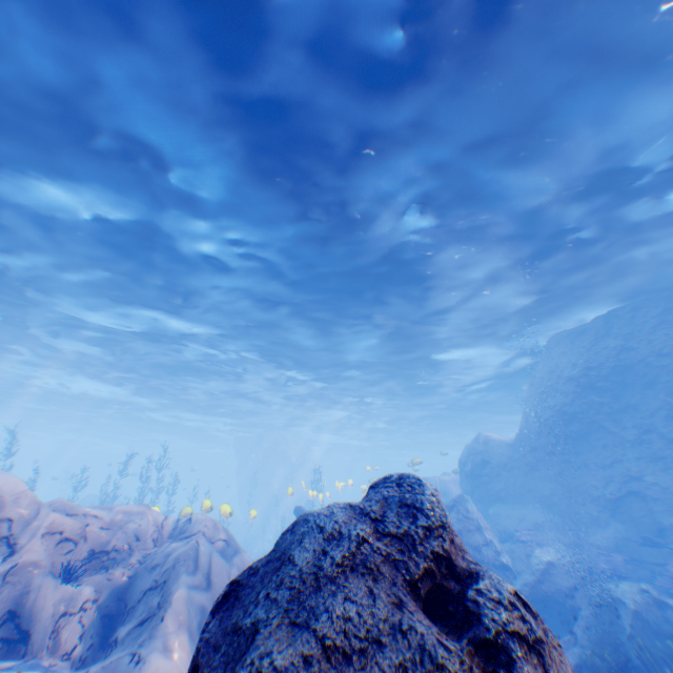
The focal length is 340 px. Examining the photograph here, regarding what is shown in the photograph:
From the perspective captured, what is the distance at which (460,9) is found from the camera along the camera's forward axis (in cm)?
615

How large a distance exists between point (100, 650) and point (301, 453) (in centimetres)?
4146

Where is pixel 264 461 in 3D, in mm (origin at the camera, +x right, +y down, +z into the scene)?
(-9158, 15842, 42781)

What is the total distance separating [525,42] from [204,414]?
37720 millimetres

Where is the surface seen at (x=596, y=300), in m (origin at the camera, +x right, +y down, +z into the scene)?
(11.15, -1.55, 14.42)

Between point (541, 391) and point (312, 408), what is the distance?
67.6 feet

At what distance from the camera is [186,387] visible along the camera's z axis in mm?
27688

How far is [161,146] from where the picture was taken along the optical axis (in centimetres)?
873

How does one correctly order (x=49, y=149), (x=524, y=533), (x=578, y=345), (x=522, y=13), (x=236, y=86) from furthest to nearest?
(x=578, y=345), (x=524, y=533), (x=49, y=149), (x=236, y=86), (x=522, y=13)

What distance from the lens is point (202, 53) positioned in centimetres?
687

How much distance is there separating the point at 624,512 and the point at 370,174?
15924mm

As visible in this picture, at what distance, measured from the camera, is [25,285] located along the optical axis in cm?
1480

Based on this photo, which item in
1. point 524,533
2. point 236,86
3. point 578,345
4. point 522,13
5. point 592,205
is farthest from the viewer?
point 578,345

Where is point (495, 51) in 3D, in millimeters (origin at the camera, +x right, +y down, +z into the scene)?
(3164, -5671, 6684)

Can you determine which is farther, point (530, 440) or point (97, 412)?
point (97, 412)

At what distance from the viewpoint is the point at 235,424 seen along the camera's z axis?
40562 millimetres

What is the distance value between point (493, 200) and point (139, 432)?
175 ft

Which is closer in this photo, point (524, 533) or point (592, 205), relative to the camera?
point (592, 205)

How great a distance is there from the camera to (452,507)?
1388 cm

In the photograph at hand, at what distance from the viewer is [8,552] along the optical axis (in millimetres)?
6152

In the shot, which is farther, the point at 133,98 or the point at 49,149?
the point at 49,149

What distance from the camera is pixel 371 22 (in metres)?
6.35

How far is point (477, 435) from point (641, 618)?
10.3 meters
